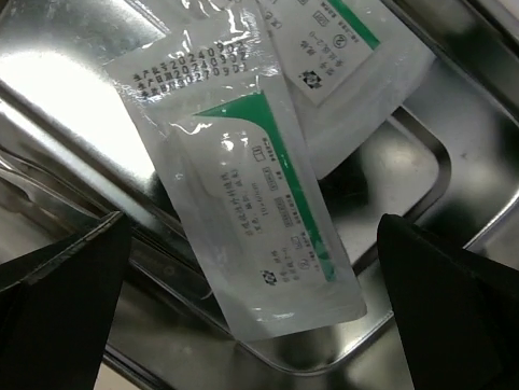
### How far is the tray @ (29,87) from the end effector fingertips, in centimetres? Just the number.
9.4

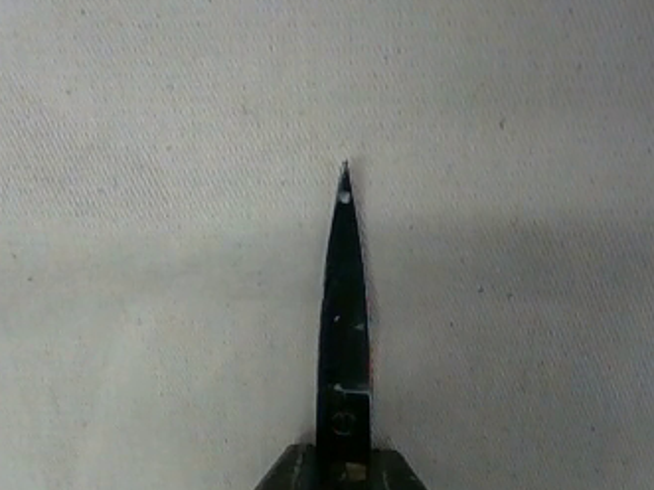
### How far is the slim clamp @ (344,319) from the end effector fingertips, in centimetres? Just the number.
3.0

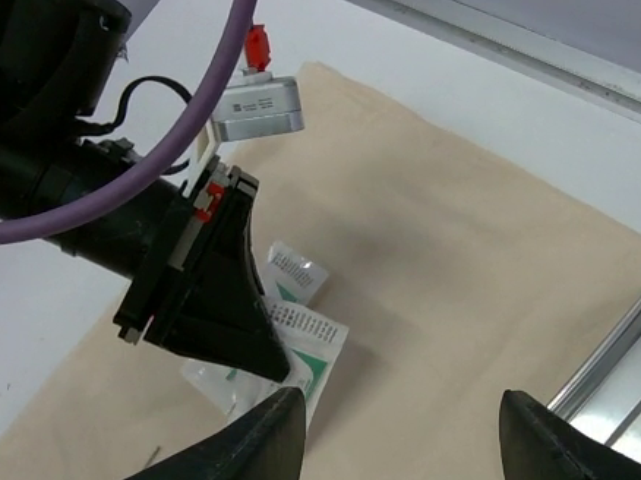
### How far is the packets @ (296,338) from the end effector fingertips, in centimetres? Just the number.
21.0

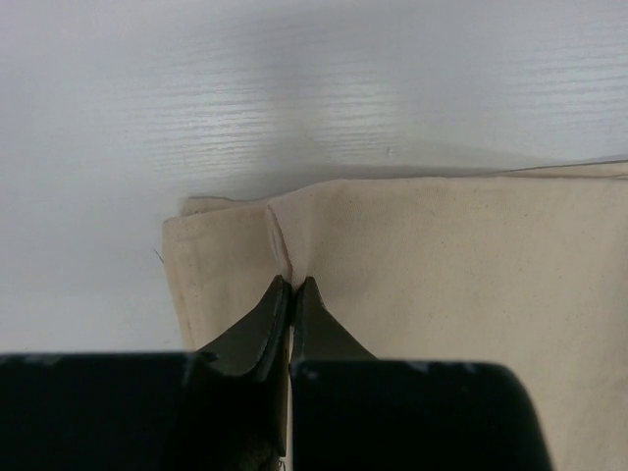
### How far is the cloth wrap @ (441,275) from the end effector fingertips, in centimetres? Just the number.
6.9

